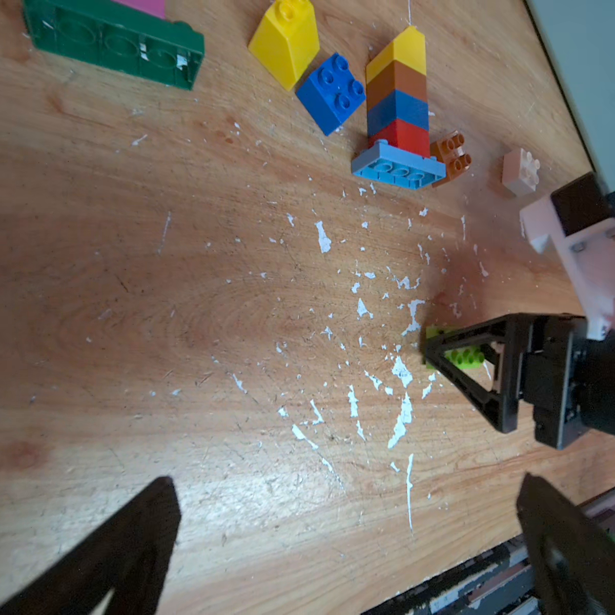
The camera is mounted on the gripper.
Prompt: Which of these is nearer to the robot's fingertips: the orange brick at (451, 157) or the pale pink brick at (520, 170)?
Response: The orange brick

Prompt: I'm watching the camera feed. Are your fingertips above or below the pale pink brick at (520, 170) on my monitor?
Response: Below

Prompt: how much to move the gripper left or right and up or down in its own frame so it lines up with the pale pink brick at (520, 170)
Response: 17.5 cm to the right / 3.9 cm up

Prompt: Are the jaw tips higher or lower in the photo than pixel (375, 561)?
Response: Higher

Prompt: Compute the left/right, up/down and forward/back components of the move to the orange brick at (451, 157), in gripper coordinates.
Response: 8.7 cm to the right / 5.7 cm up / 23.7 cm forward

